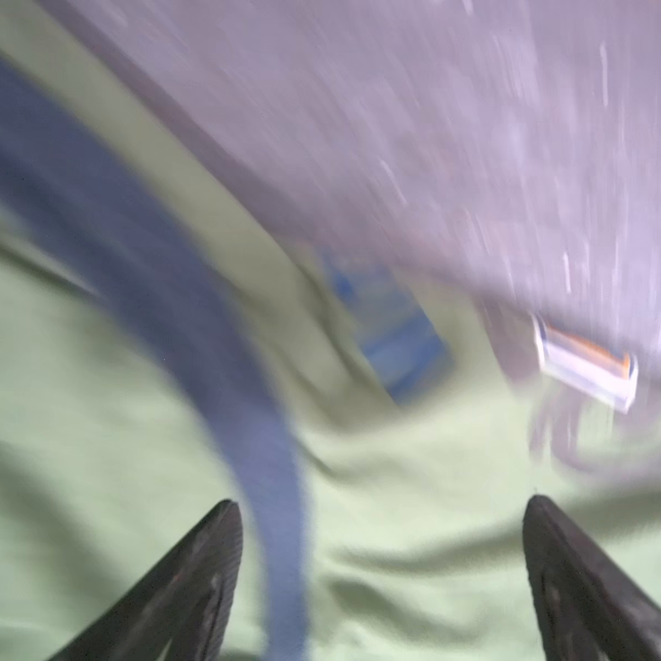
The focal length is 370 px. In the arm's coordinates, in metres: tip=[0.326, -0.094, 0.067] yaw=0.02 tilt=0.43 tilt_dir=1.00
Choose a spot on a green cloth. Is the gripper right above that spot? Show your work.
Green cloth: pixel (40, 469)
Spot straight below the gripper: (343, 432)
Gap right in the image: about -0.105 m
Gap up in the image: about -0.001 m
Image right, in the arm's axes = (cos(yaw), sin(yaw)) = (cos(0.02), sin(0.02)) = (1.000, 0.020)
Image up, in the arm's axes = (-sin(yaw), cos(yaw)) = (-0.020, 1.000)
Move = gap right * image right + gap up * image up = -0.105 * (1.000, 0.020) + (-0.001) * (-0.020, 1.000) = (-0.105, -0.003) m
Goal = tip + move = (0.326, -0.094) + (-0.105, -0.003) = (0.221, -0.097) m
Distance to move = sqrt((-0.105)^2 + (-0.003)^2) = 0.105 m
Lined up (within 0.02 m)? 0.105 >= 0.02, so no
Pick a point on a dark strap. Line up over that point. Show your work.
Dark strap: pixel (0, 129)
Spot straight below the gripper: (343, 432)
Gap right in the image: about -0.105 m
Gap up in the image: about 0.103 m
Image right, in the arm's axes = (cos(yaw), sin(yaw)) = (cos(0.02), sin(0.02)) = (1.000, 0.020)
Image up, in the arm's axes = (-sin(yaw), cos(yaw)) = (-0.020, 1.000)
Move = gap right * image right + gap up * image up = -0.105 * (1.000, 0.020) + 0.103 * (-0.020, 1.000) = (-0.107, 0.101) m
Goal = tip + move = (0.326, -0.094) + (-0.107, 0.101) = (0.219, 0.007) m
Distance to move = sqrt((-0.107)^2 + 0.101^2) = 0.147 m
Already lined up (within 0.02 m)? 0.147 >= 0.02, so no
